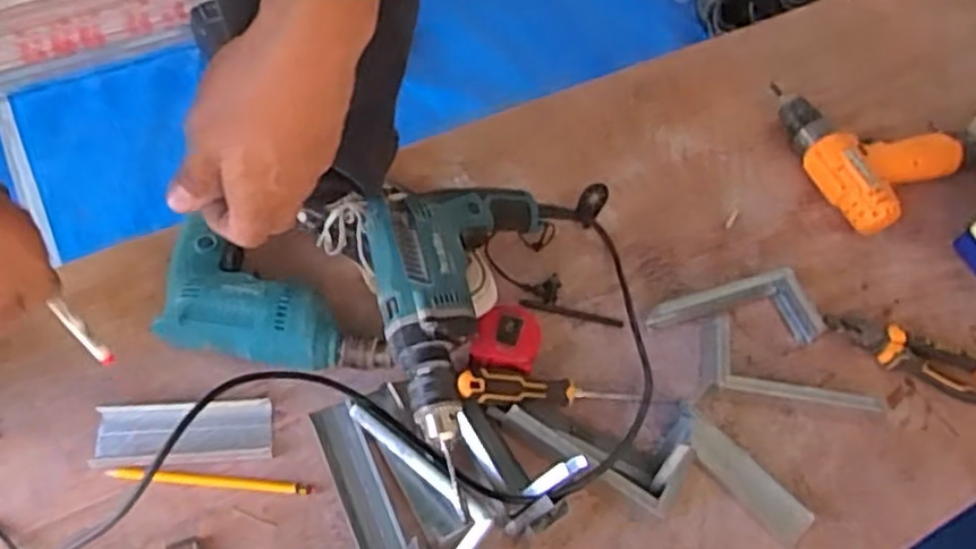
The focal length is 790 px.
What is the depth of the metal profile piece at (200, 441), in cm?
69.3
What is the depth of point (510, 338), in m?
0.73
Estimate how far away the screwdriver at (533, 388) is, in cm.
73.2
